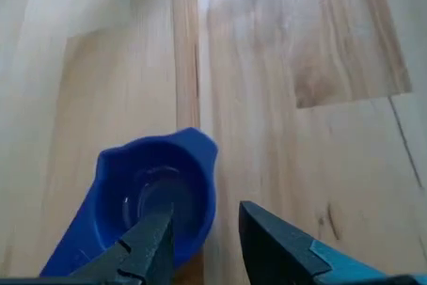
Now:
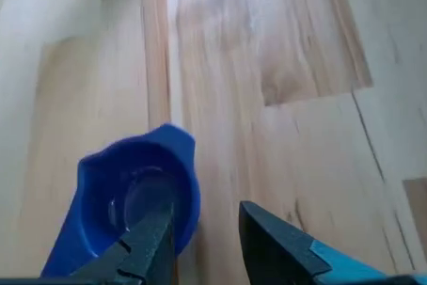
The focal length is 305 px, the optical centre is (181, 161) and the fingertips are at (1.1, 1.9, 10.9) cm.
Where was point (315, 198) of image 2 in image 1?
[347, 203]
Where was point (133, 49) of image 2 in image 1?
[161, 44]
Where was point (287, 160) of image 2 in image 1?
[319, 163]
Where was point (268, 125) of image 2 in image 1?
[300, 127]
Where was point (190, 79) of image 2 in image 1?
[220, 77]
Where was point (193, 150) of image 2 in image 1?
[214, 153]
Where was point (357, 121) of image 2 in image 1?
[394, 127]
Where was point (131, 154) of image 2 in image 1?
[150, 153]
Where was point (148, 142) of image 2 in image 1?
[167, 143]
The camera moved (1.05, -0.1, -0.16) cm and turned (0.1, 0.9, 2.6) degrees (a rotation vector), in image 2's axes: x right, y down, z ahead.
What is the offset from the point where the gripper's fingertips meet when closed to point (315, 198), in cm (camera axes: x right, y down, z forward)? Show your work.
In image 1: (347, 203)
Lens distortion: small
With the camera's turn undone = (347, 203) rotated by (-0.1, -0.9, -2.6) degrees = (343, 196)
Disparity in x = 343 - 315 = 28 px
Pixels from centre = 343 - 181 = 162 px
Depth = (focal length · move right - pixels from centre · move ahead) / disparity = (305 · 1.05 - 162 · (-0.16)) / 28 = (320.25 - (-25.92)) / 28 = 346.17 / 28 = 12.4 cm
Right of the camera = (x - centre x) · depth / focal length = (315 - 181) · 12.4 / 305 = 5.4 cm
Down from the camera = (y - centre y) · depth / focal length = (198 - 161) · 12.4 / 305 = 1.5 cm
From the fingertips = (right, down, depth) - fingertips = (5.4, 1.5, 12.4) - (1.1, 1.9, 10.9) = (4.3, -0.4, 1.5) cm
Between the fingers? no
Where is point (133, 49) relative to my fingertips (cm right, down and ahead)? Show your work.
In image 1: (161, 44)
Lens distortion: small
With the camera's turn undone = (161, 44) rotated by (-0.1, -0.9, -2.6) degrees = (151, 46)
Disparity in x = 151 - 133 = 18 px
Pixels from centre = 151 - 181 = -30 px
Depth = (focal length · move right - pixels from centre · move ahead) / disparity = (305 · 1.05 - (-30) · (-0.16)) / 18 = (320.25 - 4.8) / 18 = 315.45 / 18 = 17.5 cm
Right of the camera = (x - centre x) · depth / focal length = (133 - 181) · 17.5 / 305 = -2.8 cm
Down from the camera = (y - centre y) · depth / focal length = (49 - 161) · 17.5 / 305 = -6.4 cm
From the fingertips = (right, down, depth) - fingertips = (-2.8, -6.4, 17.5) - (1.1, 1.9, 10.9) = (-3.9, -8.3, 6.6) cm
Between the fingers? no
